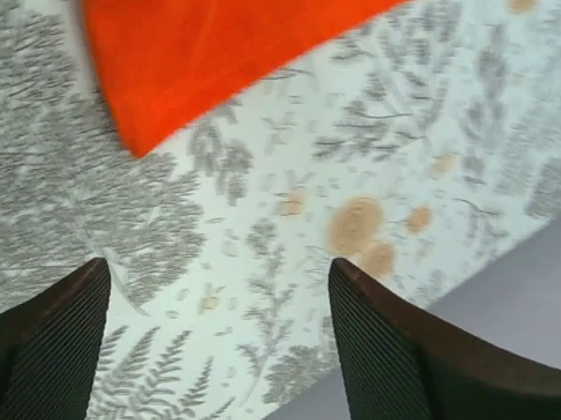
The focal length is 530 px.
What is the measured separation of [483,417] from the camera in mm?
64

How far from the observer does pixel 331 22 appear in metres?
0.233

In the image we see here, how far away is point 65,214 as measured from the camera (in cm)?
20.6

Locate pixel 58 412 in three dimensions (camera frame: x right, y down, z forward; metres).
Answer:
(-0.044, 0.040, 0.102)

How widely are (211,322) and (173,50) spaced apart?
149mm

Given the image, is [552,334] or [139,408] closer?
[139,408]

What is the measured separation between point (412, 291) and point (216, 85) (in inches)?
9.00

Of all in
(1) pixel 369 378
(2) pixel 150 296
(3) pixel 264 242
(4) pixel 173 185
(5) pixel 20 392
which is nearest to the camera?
(5) pixel 20 392

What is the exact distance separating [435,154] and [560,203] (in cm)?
17.4

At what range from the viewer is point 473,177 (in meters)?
0.355

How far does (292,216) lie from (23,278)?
5.28 inches

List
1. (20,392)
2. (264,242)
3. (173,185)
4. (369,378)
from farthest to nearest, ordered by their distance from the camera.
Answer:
(264,242) → (173,185) → (369,378) → (20,392)

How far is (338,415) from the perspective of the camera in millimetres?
372

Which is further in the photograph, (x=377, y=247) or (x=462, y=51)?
(x=377, y=247)

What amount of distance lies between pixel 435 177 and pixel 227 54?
0.567 ft

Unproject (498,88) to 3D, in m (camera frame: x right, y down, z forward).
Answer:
(0.127, -0.072, 0.325)

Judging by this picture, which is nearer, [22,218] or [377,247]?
[22,218]

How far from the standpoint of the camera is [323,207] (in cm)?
28.9

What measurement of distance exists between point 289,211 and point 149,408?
0.437 feet

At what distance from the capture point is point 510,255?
45.6cm

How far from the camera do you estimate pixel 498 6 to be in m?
0.292

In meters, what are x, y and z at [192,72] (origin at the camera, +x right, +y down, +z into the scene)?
(-0.035, -0.054, 0.204)

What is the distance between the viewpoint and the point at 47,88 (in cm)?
18.0
